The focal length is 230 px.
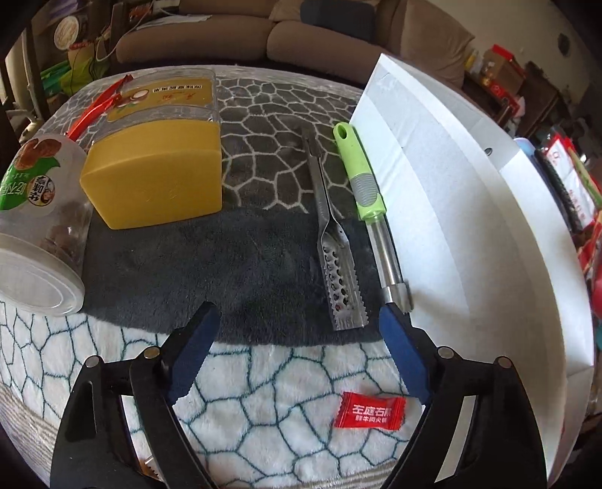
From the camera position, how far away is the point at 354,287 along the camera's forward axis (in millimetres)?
143

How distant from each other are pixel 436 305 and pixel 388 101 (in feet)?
0.525

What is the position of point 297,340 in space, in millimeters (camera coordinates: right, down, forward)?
(-1, 55, 123)

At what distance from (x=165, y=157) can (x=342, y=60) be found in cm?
81.3

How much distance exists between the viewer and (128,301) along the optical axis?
10.7 centimetres

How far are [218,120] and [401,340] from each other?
0.147 meters

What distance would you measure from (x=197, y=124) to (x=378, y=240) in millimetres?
141

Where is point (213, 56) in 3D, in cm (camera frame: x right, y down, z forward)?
(-28.9, -62.6, 55.4)

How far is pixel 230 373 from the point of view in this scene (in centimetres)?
10.5

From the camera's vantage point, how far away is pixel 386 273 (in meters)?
0.148

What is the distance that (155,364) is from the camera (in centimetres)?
6.1

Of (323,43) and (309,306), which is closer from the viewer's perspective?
(309,306)

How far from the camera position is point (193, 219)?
0.470 feet

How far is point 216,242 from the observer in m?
0.140

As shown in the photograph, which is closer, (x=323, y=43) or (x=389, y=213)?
(x=389, y=213)

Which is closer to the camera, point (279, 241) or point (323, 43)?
point (279, 241)

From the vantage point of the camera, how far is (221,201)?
0.462 ft

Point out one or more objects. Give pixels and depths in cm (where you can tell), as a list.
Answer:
- round clear jar (34,233)
- green-handled corer (361,177): 18.2 cm
- red candy wrapper (369,410): 10.5 cm
- red clip (98,109)
- yellow-lidded clear box (154,177)
